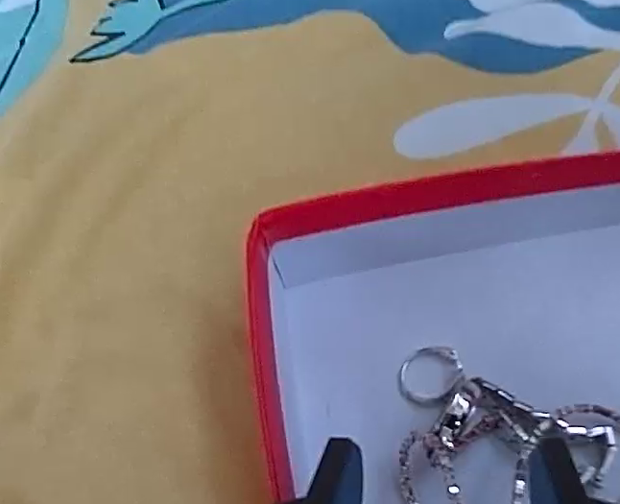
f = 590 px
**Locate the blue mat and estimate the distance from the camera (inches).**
No blue mat in view, so I can't say.

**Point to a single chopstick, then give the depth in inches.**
I don't see the single chopstick anywhere in the frame.

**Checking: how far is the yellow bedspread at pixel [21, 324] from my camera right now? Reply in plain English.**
The camera is 8.7 in from the yellow bedspread at pixel [21, 324].

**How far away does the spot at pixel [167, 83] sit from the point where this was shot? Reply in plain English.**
That's 11.1 in.

